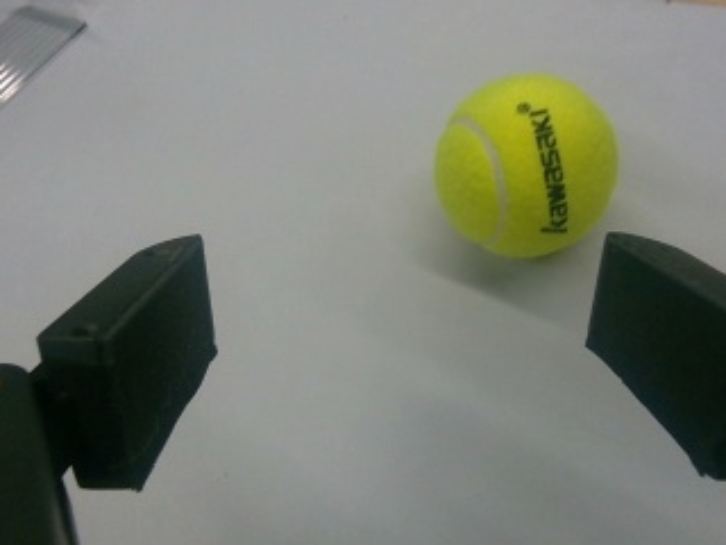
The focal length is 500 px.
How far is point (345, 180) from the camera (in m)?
0.249
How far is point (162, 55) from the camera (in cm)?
34.4
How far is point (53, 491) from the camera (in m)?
0.051
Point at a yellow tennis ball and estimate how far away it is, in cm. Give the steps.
Position in the image: (522, 166)
Endpoints: (485, 246), (568, 82)
Apparent size = √((568 − 485)² + (246 − 82)²) = 184 px
True size ≈ 6.1 cm
Distance from the camera = focal length × true size ÷ apparent size = 500 × 6.1 ÷ 184 = 16.6 cm
